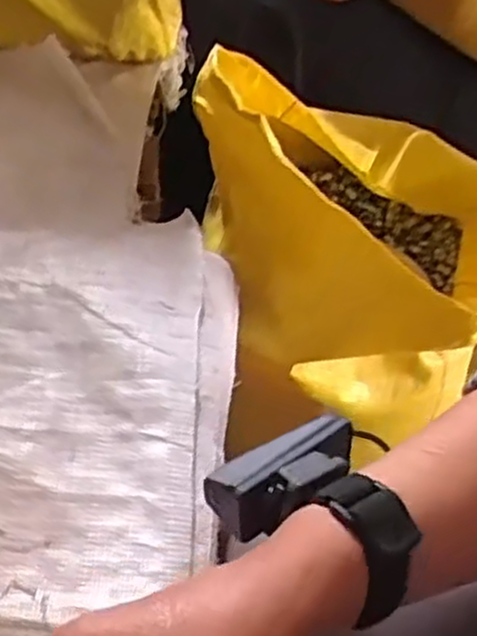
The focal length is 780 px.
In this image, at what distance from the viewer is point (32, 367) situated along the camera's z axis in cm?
46.0

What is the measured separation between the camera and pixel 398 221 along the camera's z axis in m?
0.79

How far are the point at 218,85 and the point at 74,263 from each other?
0.577 ft

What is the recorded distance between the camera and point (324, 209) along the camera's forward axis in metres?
0.51

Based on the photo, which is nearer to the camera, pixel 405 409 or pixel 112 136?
pixel 112 136

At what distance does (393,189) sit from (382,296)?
0.22 m

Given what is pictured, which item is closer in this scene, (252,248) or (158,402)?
(158,402)

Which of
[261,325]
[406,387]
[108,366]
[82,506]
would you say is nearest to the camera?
[82,506]

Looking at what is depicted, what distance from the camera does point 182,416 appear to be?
44.4 centimetres

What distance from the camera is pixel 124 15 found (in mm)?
597

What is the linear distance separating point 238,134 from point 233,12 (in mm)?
218

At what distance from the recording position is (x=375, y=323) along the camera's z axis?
52.2cm

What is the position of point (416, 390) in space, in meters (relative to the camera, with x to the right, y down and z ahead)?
(0.147, 0.062, 0.668)

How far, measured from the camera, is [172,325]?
48.5cm

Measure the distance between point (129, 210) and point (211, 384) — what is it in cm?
16.4

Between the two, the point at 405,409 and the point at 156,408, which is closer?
the point at 156,408

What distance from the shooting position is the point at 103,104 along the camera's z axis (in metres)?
0.61

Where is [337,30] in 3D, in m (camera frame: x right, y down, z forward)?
(0.087, -0.258, 0.776)

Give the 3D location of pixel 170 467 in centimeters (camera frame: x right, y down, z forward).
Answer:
(-3.8, 8.2, 42.1)

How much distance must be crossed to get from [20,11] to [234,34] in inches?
8.79

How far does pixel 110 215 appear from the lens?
1.861 ft

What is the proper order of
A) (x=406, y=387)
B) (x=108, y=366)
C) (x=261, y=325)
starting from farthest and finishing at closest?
(x=406, y=387), (x=261, y=325), (x=108, y=366)

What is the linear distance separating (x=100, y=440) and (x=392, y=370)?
0.29 m
